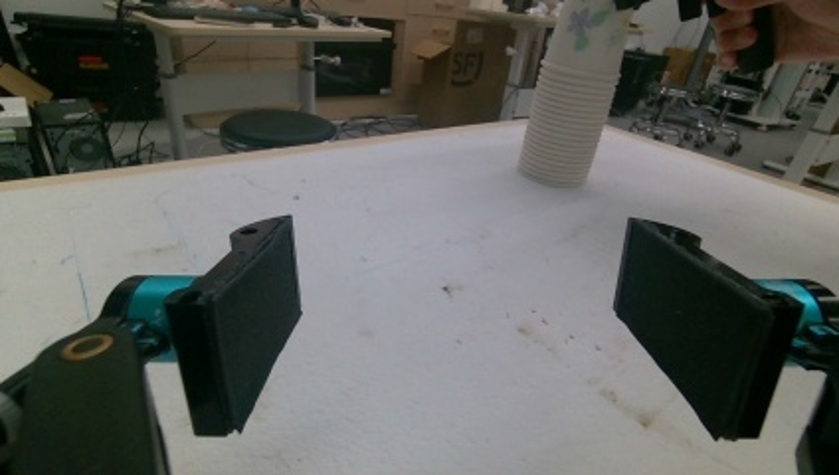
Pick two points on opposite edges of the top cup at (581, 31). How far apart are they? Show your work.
Real size ≈ 5.7 cm
Endpoints: (557, 26), (623, 41)
Size in pixels = √((623 − 557)² + (41 − 26)²) = 68 px
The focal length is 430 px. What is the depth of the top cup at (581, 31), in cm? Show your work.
Depth = focal length × real size ÷ size in pixels = 430 × 5.7 ÷ 68 = 36.0 cm
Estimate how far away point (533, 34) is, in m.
2.215
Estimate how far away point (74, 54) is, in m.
2.152
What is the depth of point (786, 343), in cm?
6.5
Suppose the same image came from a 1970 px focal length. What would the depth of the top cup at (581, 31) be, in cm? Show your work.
Depth = focal length × real size ÷ size in pixels = 1970 × 5.7 ÷ 68 = 165.1 cm
